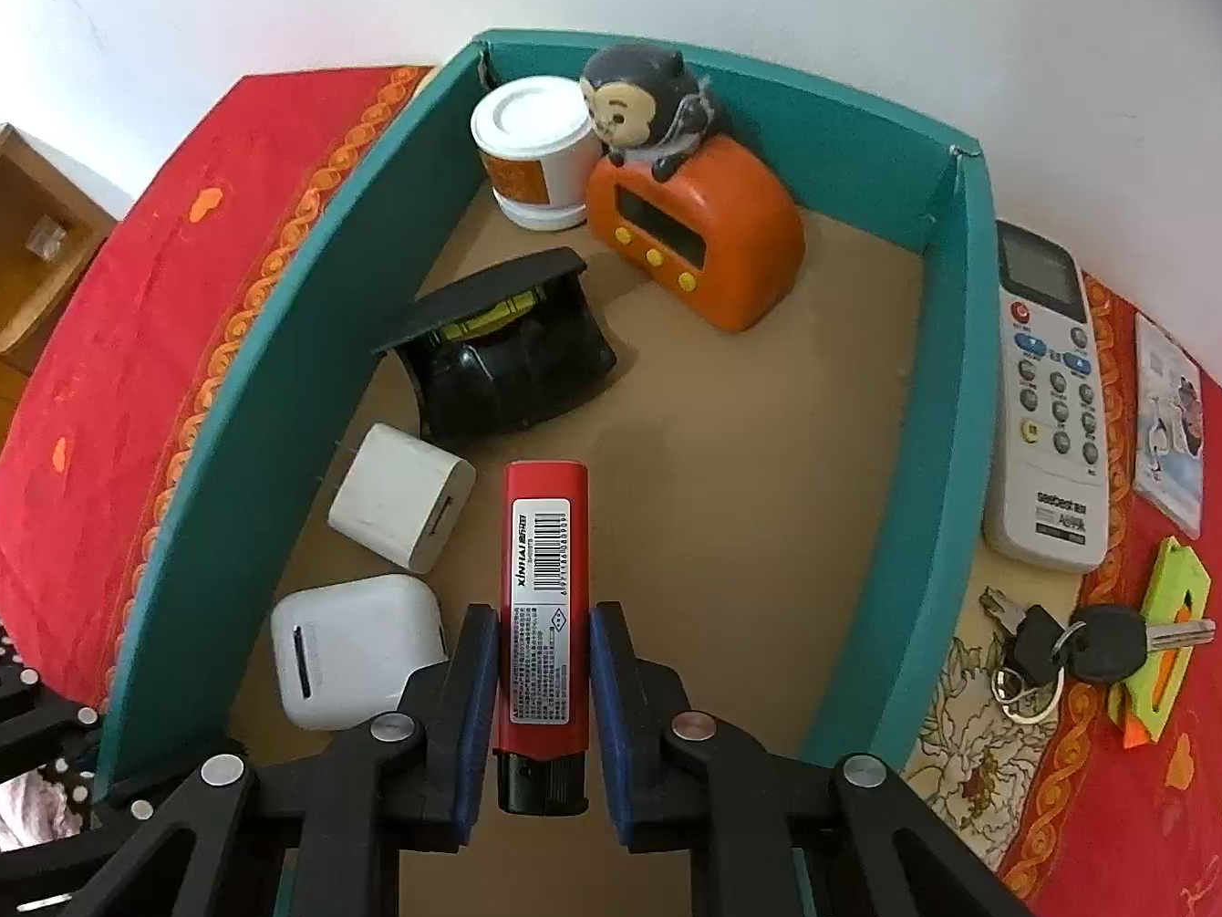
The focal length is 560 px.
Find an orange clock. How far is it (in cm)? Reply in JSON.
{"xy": [696, 229], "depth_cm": 14.1}
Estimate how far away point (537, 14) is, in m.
0.195
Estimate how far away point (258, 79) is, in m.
0.292
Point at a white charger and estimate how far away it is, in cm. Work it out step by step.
Pixel: (406, 498)
Opposite edges: (374, 553), (428, 444)
Size in pixels = √((428 - 374)² + (553 - 444)²) = 122 px
Real size ≈ 3.5 cm
Distance = focal length × real size / size in pixels = 560 × 3.5 / 122 = 16.1 cm
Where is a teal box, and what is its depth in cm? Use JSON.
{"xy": [944, 429], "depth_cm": 11.0}
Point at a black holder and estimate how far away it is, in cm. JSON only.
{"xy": [510, 359], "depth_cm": 17.9}
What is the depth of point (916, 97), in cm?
14.5
